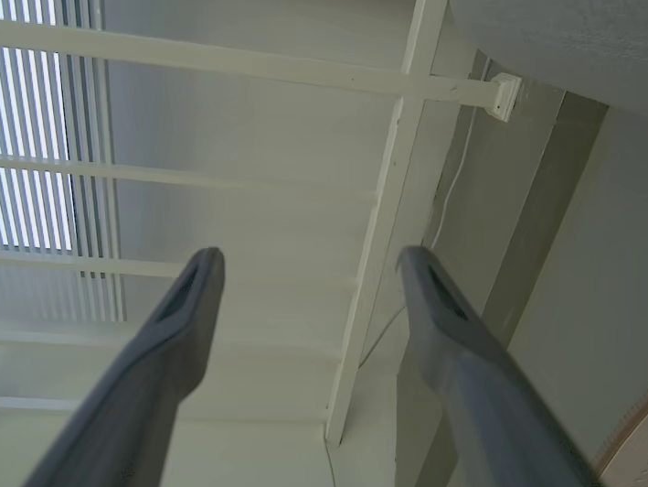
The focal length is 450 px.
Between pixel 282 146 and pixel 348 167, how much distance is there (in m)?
0.162

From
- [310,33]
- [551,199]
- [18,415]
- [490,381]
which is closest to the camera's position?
[490,381]

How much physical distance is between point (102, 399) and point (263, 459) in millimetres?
1115

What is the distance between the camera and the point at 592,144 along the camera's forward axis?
0.662m

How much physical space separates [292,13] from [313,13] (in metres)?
0.044

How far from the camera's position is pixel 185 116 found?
94.5 cm

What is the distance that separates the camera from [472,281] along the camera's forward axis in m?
0.843

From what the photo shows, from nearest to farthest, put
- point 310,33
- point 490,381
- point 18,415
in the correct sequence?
1. point 490,381
2. point 310,33
3. point 18,415

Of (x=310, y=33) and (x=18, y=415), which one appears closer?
(x=310, y=33)

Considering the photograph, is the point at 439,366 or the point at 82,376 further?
the point at 82,376

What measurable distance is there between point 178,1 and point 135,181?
398 millimetres

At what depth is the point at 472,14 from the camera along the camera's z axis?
1.226 feet

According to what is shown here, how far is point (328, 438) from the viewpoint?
1.103 metres

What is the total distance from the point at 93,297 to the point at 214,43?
0.616 metres

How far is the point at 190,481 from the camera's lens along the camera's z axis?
1.010 metres

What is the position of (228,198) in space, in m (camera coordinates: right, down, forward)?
(-0.224, -0.106, 1.042)

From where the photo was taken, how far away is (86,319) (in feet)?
3.344

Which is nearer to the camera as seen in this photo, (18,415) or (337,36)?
(337,36)

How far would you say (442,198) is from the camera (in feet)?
3.303

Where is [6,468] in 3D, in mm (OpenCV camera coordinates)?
(-728, 518, 983)

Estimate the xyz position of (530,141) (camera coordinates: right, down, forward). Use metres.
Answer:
(0.317, -0.157, 0.697)

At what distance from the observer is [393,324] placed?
3.874 feet

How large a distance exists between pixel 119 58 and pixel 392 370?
961 mm
